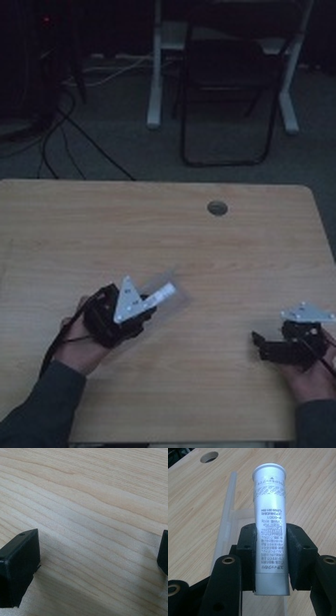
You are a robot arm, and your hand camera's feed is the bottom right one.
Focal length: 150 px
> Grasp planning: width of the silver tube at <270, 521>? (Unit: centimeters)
1.9 centimeters
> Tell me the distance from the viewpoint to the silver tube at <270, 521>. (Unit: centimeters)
9.9 centimeters
